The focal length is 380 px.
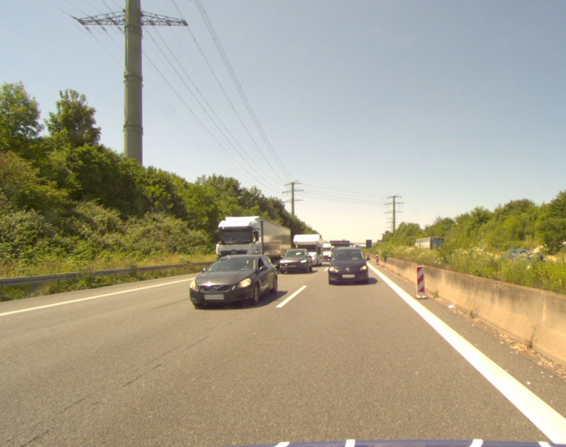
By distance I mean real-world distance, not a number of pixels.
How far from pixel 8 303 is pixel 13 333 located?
745cm

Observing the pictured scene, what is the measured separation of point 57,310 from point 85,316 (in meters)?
2.21

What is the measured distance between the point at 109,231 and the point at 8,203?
852 cm

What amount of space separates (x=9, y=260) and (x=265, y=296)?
557 inches

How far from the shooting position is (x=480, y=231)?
69.1 m

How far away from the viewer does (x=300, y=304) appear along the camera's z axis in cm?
1135

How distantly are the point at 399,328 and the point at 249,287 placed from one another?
4.74m

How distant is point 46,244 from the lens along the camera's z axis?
849 inches

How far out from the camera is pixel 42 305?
14545 mm

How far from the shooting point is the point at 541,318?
469 centimetres

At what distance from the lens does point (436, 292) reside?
1067 cm

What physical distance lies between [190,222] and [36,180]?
21447mm

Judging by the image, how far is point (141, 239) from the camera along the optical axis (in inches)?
1337

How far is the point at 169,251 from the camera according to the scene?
122ft

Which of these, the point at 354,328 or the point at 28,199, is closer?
the point at 354,328

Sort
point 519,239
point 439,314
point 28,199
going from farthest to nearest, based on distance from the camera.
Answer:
1. point 519,239
2. point 28,199
3. point 439,314

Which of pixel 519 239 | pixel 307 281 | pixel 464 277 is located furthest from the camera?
pixel 519 239

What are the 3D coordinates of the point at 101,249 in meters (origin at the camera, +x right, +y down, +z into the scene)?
(-11.45, 1.86, 27.33)

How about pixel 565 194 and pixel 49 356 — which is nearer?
pixel 49 356

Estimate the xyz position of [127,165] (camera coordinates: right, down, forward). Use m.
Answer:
(-15.64, -5.86, 44.22)

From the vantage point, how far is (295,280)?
20381mm

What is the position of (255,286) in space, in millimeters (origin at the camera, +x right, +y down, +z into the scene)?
(-651, 1862, 11097)

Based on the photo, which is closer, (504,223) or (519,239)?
(519,239)
